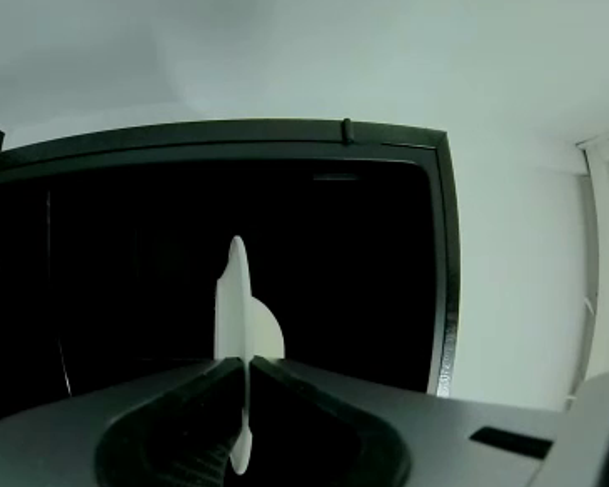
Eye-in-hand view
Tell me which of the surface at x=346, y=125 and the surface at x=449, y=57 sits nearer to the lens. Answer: the surface at x=346, y=125
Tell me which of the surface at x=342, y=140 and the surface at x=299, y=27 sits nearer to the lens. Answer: the surface at x=342, y=140
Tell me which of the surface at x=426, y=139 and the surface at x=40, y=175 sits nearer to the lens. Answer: the surface at x=40, y=175
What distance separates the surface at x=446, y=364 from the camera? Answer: 22.8 cm
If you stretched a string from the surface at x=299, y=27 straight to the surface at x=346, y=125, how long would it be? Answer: 32.8 cm
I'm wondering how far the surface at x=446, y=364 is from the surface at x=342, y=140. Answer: 22.6 cm
